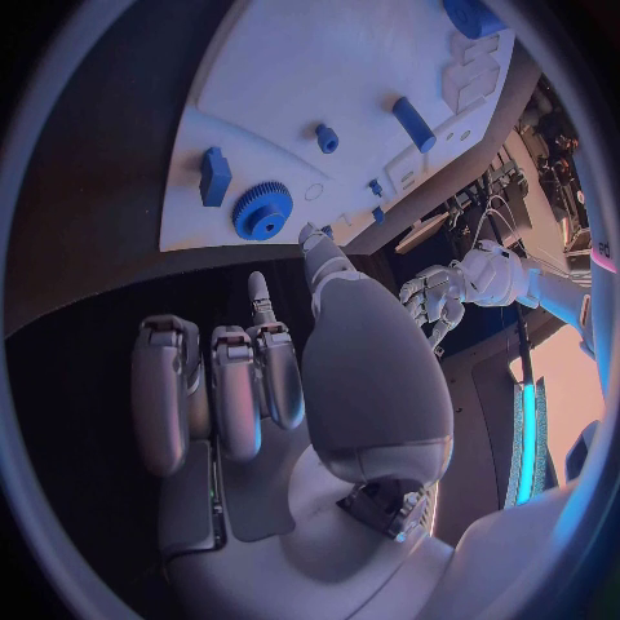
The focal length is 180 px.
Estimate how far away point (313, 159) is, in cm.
13.6
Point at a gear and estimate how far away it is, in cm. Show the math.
Pixel: (264, 211)
Edges: (262, 184), (262, 240)
Size in the image = 240 - 184 = 56 px
Real size ≈ 4.7 cm
Distance from the camera = focal length · real size / size in the image = 180 · 4.7 / 56 = 15.1 cm
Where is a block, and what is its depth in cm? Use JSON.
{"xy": [216, 176], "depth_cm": 8.0}
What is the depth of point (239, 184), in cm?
12.4
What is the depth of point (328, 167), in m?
0.155
